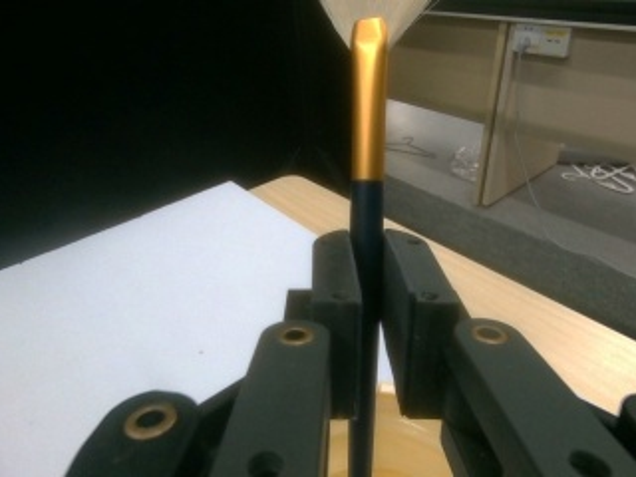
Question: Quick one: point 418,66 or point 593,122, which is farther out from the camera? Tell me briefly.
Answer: Point 418,66, I'd say.

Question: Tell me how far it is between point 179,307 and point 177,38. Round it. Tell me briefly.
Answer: ~66 centimeters

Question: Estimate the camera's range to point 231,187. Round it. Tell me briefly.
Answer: About 55 centimeters.

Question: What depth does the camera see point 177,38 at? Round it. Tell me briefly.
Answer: About 83 centimeters.

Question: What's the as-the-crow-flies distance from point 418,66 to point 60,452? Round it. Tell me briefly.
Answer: Roughly 178 centimeters.

